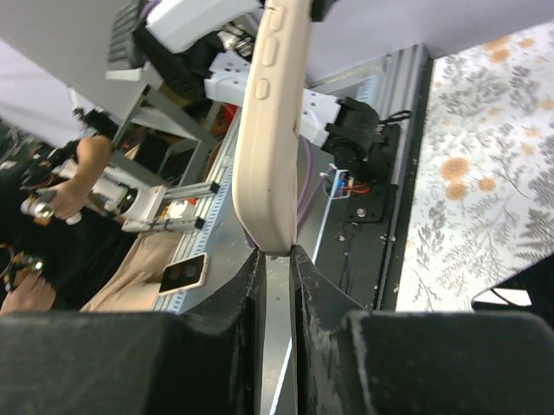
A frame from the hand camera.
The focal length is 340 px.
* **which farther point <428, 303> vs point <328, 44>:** Point <328, 44>
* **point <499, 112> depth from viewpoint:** 50.2 centimetres
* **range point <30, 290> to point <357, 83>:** 101.0 centimetres
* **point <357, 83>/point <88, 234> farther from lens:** Point <88, 234>
